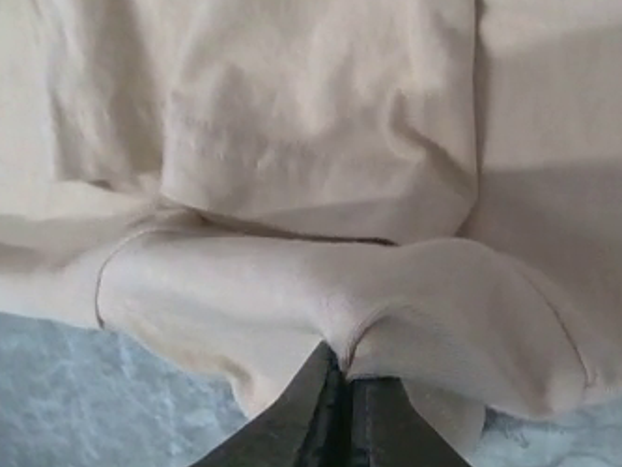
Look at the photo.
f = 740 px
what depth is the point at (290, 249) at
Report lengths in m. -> 0.184m
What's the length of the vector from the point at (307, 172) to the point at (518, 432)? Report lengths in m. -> 0.103m
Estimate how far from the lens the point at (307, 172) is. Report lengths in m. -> 0.209m
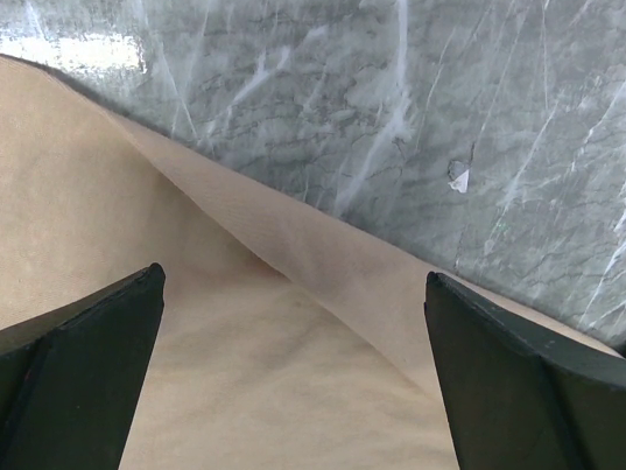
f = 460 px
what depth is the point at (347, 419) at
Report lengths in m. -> 0.224m
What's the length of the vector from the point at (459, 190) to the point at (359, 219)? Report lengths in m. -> 0.047m
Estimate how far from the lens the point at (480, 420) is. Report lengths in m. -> 0.101m
